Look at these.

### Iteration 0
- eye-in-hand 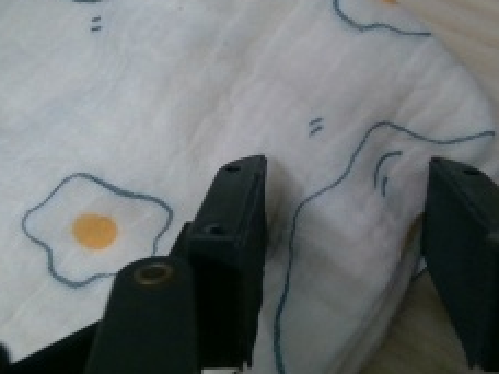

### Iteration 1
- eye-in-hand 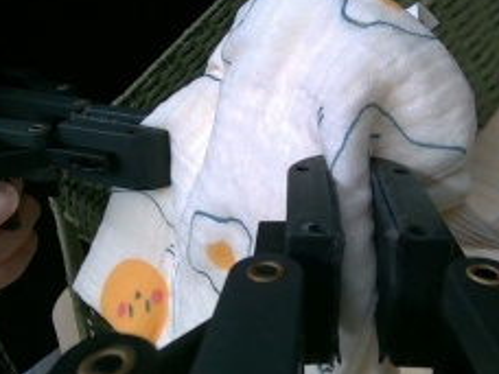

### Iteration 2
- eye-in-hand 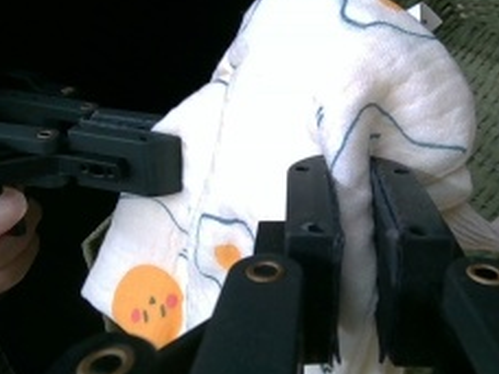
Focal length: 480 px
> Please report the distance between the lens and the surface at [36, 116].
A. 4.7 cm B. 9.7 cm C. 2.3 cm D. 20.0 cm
D
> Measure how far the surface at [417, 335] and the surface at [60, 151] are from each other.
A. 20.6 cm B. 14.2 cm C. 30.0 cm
B
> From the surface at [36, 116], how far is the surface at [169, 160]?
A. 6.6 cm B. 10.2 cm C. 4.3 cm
A
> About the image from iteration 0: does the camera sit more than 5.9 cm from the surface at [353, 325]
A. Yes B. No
A
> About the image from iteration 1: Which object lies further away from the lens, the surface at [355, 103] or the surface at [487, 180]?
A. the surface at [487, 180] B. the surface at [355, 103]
A
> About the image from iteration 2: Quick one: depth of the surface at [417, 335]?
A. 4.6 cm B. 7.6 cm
B
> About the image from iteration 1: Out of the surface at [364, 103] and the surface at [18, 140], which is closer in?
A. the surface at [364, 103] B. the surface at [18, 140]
A
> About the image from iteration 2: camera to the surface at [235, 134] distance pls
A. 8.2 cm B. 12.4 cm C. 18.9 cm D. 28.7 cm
B
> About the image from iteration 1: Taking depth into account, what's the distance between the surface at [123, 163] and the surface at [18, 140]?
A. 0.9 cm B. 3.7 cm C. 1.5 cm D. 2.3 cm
B
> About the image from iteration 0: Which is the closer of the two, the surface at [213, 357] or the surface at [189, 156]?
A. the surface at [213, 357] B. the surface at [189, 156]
A
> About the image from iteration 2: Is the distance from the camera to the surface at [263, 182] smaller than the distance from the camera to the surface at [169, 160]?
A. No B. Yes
B
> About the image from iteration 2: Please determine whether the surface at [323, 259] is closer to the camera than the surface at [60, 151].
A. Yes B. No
A
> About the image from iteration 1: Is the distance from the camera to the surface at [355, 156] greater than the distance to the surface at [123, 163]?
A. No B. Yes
A
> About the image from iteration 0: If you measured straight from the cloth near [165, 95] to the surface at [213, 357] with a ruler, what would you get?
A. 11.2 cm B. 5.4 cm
B
